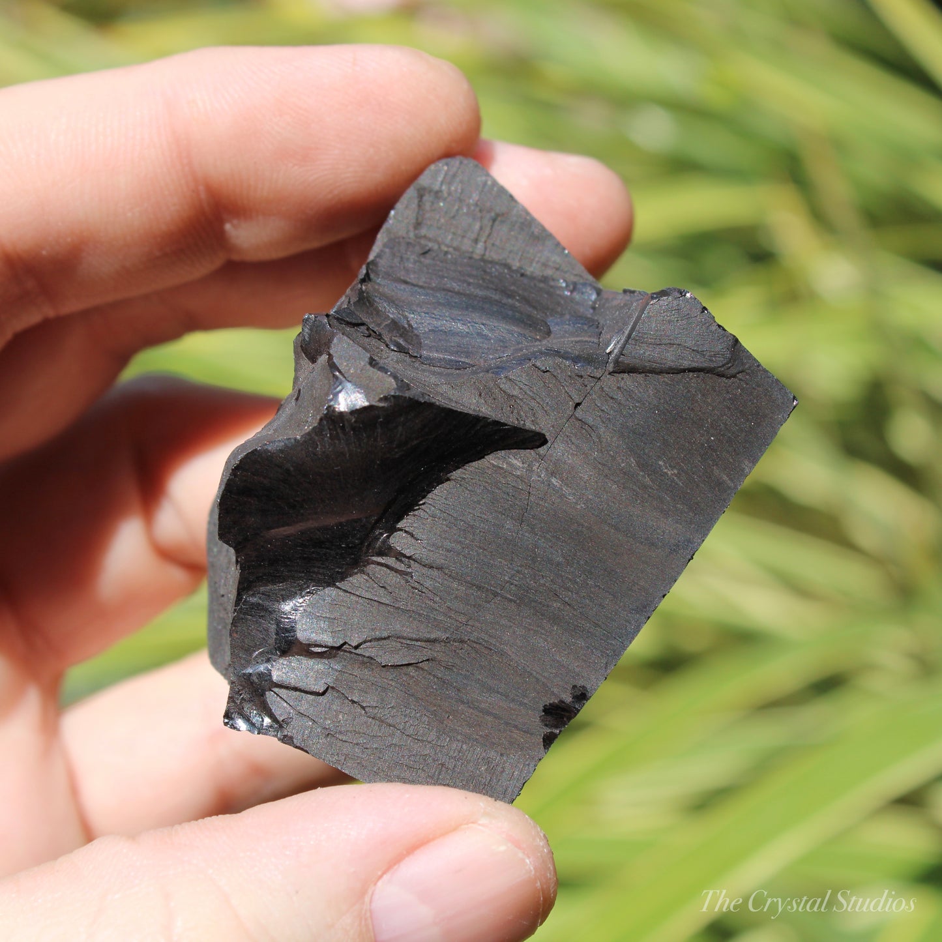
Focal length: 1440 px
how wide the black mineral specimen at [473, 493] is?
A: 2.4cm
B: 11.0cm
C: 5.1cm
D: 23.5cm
C
